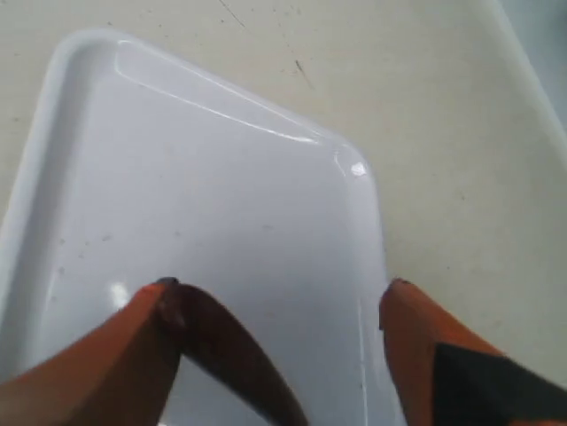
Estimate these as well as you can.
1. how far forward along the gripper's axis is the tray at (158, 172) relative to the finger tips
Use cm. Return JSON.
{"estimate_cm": 8.4}
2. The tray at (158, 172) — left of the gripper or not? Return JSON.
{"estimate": true}
